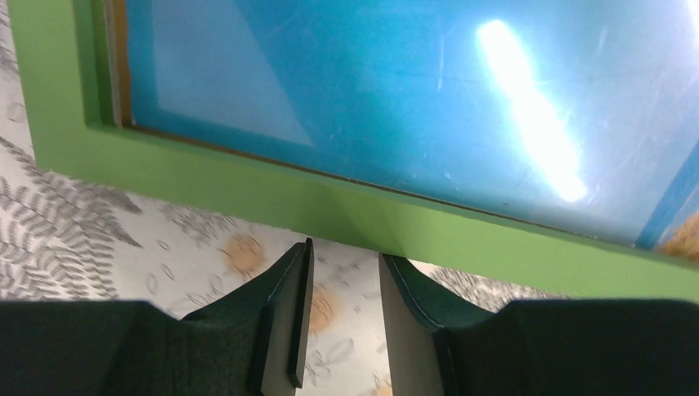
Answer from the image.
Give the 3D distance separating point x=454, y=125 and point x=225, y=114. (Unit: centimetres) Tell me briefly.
About 8.5 centimetres apart.
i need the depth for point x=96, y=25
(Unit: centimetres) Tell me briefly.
11.7 centimetres or so.
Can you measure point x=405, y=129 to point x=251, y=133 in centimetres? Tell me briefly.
5.8 centimetres
